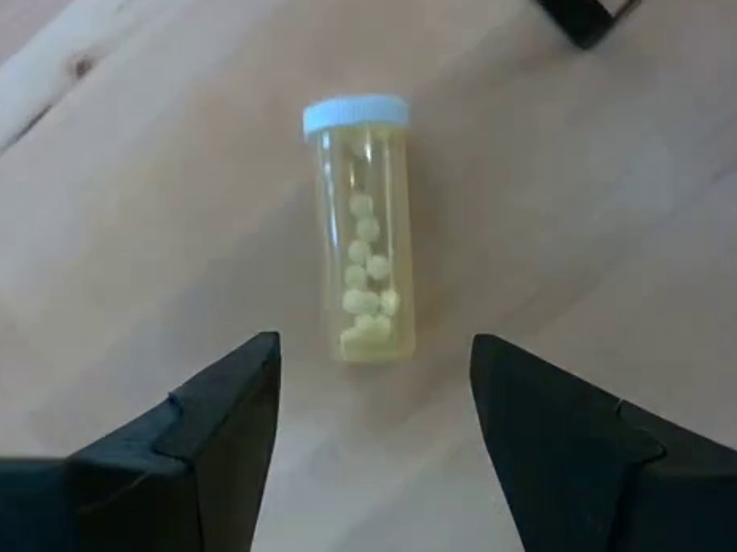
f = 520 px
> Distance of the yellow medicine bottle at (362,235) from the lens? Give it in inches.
5.7 inches
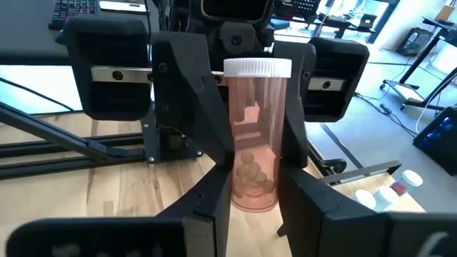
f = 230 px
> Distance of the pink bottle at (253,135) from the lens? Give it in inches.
3.7 inches
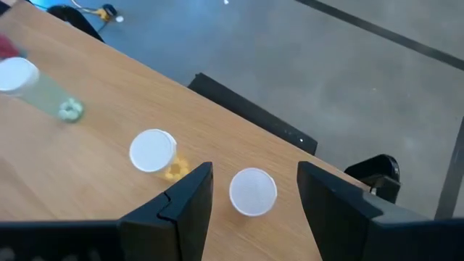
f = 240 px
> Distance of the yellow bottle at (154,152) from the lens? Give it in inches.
5.3 inches
